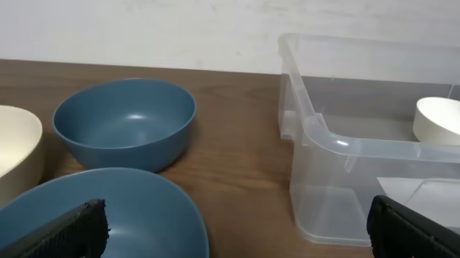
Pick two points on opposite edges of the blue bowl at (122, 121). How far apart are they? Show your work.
Real size ≈ 15.2 cm
Opposite edges: (53, 120), (189, 127)
Apparent size = √((189 − 53)² + (127 − 120)²) = 136 px
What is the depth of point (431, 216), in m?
0.228
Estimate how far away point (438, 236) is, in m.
0.065
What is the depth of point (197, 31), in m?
0.560
